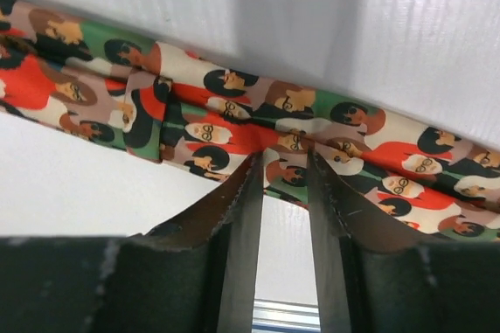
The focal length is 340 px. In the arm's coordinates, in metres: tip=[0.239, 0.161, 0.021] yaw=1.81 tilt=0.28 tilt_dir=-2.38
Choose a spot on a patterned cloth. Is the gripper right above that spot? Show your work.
Patterned cloth: pixel (119, 89)
Where the gripper would land: (284, 189)
Gap right in the picture: about -0.062 m
Gap up in the picture: about 0.048 m
Picture right, in the arm's axes = (cos(yaw), sin(yaw)) = (cos(1.81), sin(1.81)) = (-0.237, 0.972)
Picture up, in the arm's axes = (-sin(yaw), cos(yaw)) = (-0.972, -0.237)
Move = gap right * picture right + gap up * picture up = -0.062 * (-0.237, 0.972) + 0.048 * (-0.972, -0.237) = (-0.032, -0.072) m
New position = tip + move = (0.239, 0.161) + (-0.032, -0.072) = (0.207, 0.089) m
Length of the move = sqrt((-0.032)^2 + (-0.072)^2) = 0.079 m
Lined up (within 0.02 m)? 0.079 >= 0.02, so no
